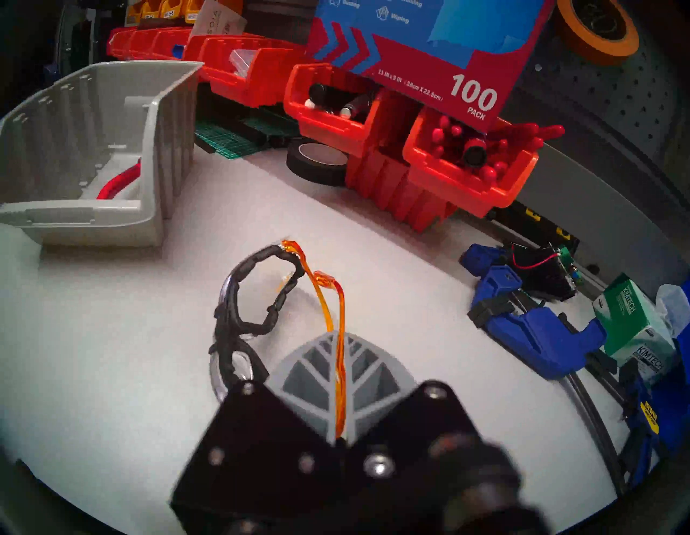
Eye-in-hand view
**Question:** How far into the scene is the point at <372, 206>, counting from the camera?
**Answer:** 0.370 m from the camera.

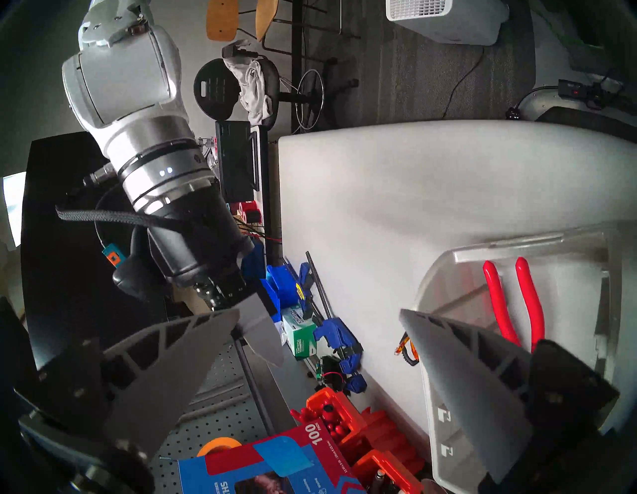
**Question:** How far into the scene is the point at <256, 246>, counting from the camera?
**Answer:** 1.045 m from the camera.

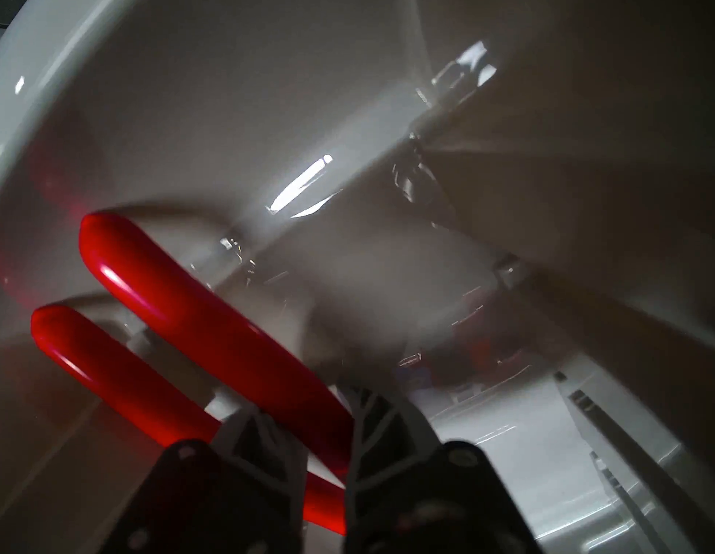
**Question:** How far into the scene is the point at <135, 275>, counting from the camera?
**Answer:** 0.086 m from the camera.

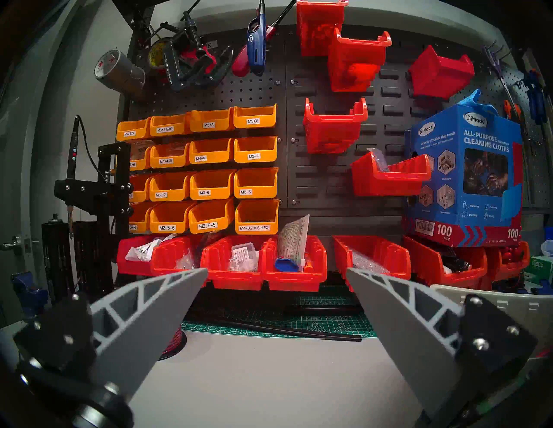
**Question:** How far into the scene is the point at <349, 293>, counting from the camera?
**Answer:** 0.504 m from the camera.

